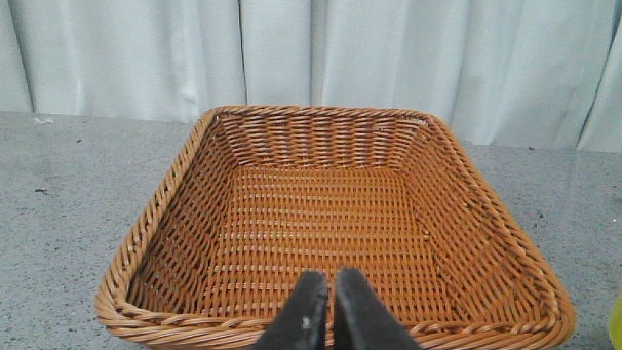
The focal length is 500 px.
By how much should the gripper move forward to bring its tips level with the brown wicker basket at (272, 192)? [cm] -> 34.3
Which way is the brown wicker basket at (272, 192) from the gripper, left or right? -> left
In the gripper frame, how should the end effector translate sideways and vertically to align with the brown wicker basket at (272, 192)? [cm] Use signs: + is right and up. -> -4.8, -9.8
